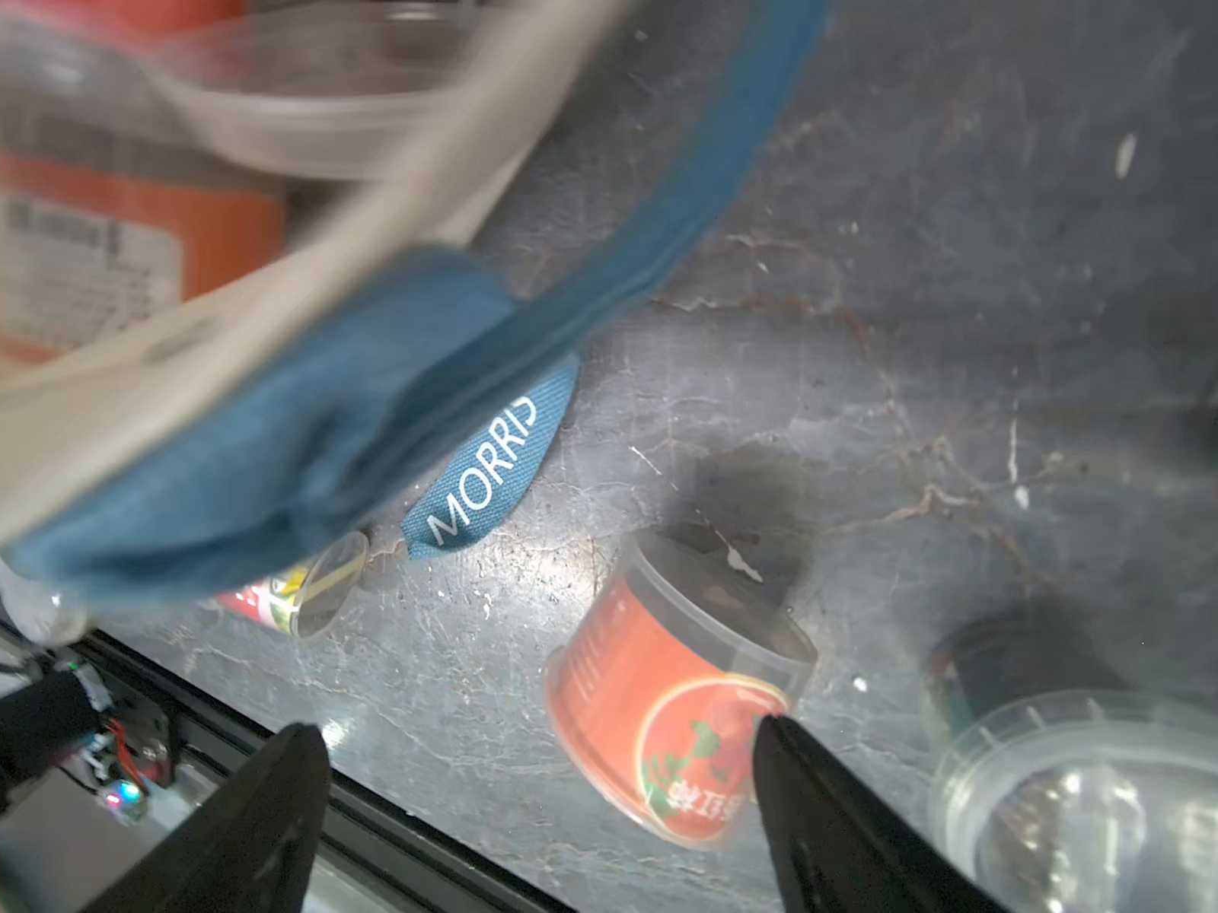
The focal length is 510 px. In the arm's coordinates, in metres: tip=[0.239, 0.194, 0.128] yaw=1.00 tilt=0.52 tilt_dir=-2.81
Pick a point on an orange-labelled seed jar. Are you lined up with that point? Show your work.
Orange-labelled seed jar: at (673, 695)
Spot straight below the gripper: (621, 619)
Offset right in the image ~ 0.016 m
Offset up in the image ~ -0.014 m
Image right, in the arm's axes = (cos(yaw), sin(yaw)) = (cos(1.00), sin(1.00)) = (0.540, 0.841)
Image up, in the arm's axes = (-sin(yaw), cos(yaw)) = (-0.841, 0.540)
Move = offset right * image right + offset up * image up = 0.016 * (0.540, 0.841) + (-0.014) * (-0.841, 0.540) = (0.020, 0.006) m
New position = tip + move = (0.239, 0.194) + (0.020, 0.006) = (0.259, 0.200) m
Distance to move = sqrt(0.020**2 + 0.006**2) = 0.021 m
Lined up (within 0.02 m)? 0.021 >= 0.02, so no
